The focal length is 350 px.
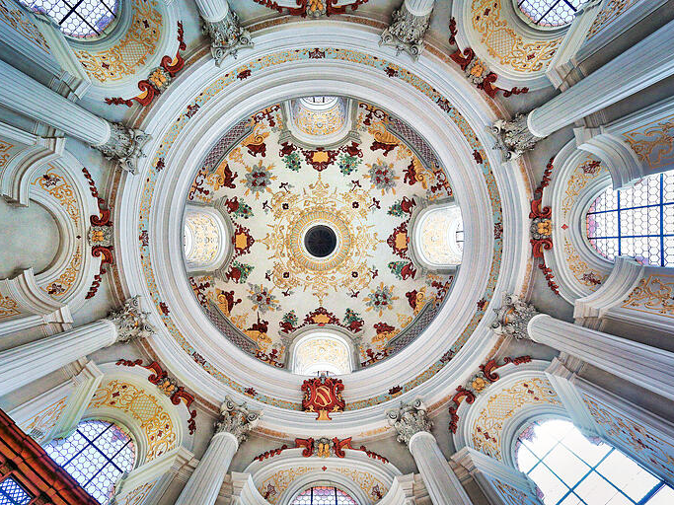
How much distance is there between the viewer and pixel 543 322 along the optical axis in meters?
8.18

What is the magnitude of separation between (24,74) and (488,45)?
9330mm

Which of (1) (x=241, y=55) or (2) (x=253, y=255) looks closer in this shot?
(1) (x=241, y=55)

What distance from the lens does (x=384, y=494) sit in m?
9.34

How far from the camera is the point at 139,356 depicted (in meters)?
9.06

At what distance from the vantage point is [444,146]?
1027cm

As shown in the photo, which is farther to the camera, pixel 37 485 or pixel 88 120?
pixel 88 120

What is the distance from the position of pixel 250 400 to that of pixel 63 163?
7.85 metres

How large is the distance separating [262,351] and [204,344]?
265cm

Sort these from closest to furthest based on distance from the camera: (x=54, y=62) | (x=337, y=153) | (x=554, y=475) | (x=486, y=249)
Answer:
(x=54, y=62) → (x=554, y=475) → (x=486, y=249) → (x=337, y=153)

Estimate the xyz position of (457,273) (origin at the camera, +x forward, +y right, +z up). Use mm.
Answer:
(11296, 3803, -673)

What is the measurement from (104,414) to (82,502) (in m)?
3.54

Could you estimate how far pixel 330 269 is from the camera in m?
15.0

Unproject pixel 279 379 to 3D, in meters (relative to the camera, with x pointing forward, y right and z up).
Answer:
(11.41, -1.89, -4.16)

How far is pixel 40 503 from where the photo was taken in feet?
17.0

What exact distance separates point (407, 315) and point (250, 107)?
9090mm

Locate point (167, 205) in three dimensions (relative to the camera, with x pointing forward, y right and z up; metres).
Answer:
(10.01, -4.97, 1.37)

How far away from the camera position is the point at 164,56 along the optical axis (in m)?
7.87

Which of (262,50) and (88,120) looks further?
(262,50)

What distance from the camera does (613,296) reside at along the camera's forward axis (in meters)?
7.36

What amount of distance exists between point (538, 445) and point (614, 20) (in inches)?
363

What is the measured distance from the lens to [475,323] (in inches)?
409

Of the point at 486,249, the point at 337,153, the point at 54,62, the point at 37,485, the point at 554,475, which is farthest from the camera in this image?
the point at 337,153
